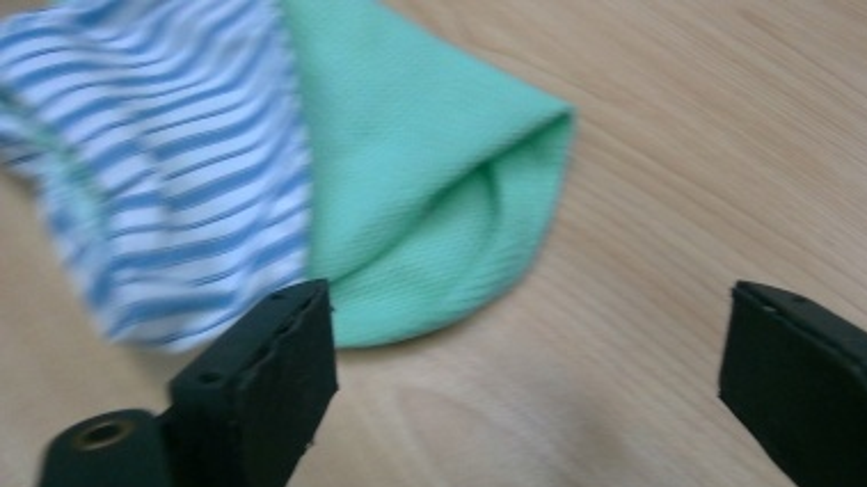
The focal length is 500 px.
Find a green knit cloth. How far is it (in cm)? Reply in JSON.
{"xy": [440, 138], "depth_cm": 15.6}
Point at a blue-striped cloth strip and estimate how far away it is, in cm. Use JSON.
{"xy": [152, 124], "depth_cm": 14.5}
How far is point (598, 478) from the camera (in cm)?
12.6
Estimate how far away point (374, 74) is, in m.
0.163
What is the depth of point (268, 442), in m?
0.068
